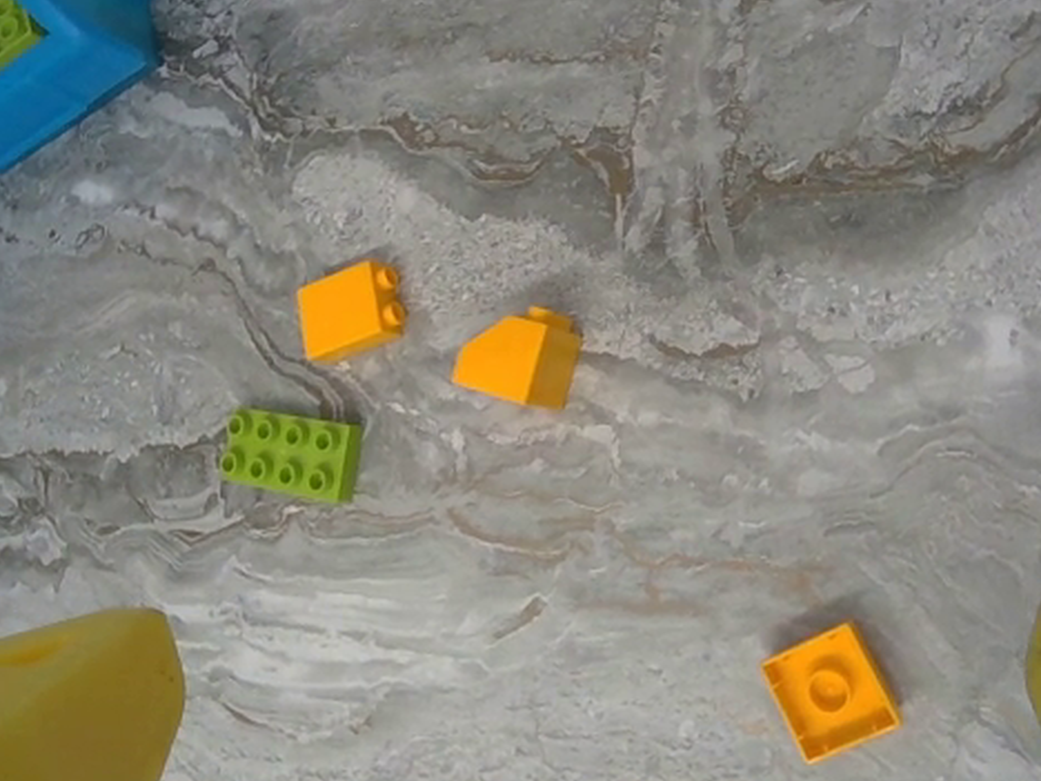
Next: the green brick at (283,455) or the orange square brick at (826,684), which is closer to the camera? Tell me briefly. Going with the orange square brick.
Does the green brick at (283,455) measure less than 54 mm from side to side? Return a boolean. true
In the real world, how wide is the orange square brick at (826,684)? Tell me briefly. Approximately 32 mm.
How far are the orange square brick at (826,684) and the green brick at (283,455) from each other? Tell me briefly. Around 229 mm.
